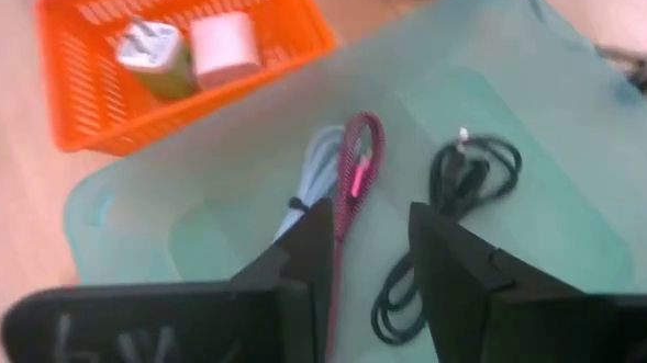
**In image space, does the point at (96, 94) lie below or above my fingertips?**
above

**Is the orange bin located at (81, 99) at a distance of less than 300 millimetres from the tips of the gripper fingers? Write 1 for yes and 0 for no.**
1

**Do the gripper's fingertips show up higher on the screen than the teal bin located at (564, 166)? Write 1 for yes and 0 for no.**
0

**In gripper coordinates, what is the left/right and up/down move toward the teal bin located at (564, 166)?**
133 millimetres right / 26 millimetres down

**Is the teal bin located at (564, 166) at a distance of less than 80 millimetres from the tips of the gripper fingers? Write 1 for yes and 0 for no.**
0

